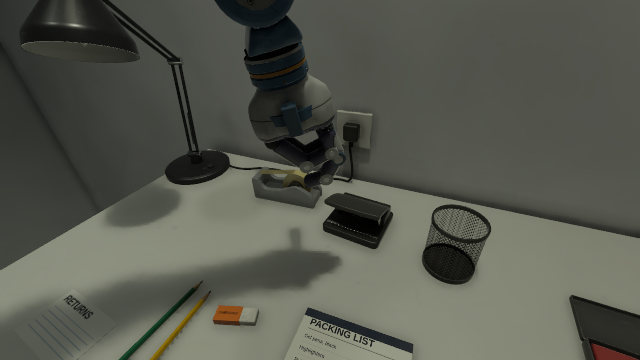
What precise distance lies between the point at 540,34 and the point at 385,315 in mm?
493

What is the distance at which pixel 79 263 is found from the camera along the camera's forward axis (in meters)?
0.501

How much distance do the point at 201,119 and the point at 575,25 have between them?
0.863 m

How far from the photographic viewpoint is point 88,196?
1500 millimetres

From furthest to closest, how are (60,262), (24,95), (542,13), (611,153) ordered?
(24,95) > (60,262) > (611,153) > (542,13)

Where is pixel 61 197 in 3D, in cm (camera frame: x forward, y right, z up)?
(139.0, -129.5, -8.8)

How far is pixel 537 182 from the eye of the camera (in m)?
0.545

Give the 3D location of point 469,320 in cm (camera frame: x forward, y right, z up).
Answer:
(39.0, 21.0, -19.7)

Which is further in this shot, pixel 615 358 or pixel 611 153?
pixel 611 153

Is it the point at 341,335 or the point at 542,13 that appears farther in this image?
the point at 542,13

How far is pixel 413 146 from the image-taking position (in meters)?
0.612

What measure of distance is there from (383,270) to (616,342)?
0.301 m

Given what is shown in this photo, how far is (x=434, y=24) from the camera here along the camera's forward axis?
485mm

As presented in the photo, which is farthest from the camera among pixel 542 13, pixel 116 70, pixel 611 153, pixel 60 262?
pixel 116 70

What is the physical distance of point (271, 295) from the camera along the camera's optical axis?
433 millimetres

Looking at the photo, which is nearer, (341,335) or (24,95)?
(341,335)

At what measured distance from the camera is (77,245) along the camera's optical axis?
54.0cm

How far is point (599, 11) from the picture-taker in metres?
0.396

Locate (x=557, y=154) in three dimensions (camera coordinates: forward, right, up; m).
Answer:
(0.507, 0.434, 0.047)

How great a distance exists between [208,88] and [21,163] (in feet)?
3.692

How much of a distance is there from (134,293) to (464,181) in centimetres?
65.7

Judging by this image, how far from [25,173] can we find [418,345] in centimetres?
172.1

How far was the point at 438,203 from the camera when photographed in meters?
0.613
